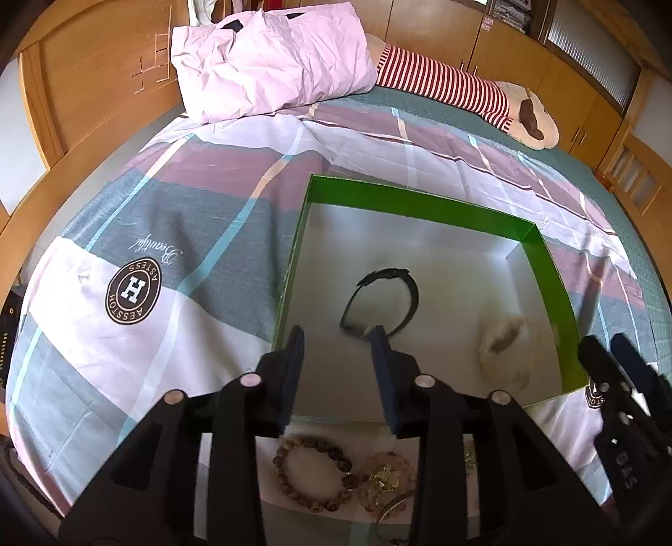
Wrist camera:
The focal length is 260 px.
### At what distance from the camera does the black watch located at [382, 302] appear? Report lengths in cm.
approximately 24.7 centimetres

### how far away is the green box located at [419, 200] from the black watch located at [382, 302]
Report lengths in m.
approximately 0.110 metres

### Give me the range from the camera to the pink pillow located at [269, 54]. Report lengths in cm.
approximately 40.1 centimetres

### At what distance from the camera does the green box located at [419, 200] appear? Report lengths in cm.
approximately 24.7 centimetres

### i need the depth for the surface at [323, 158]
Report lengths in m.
approximately 0.367 metres

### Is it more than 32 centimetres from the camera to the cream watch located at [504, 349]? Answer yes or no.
no

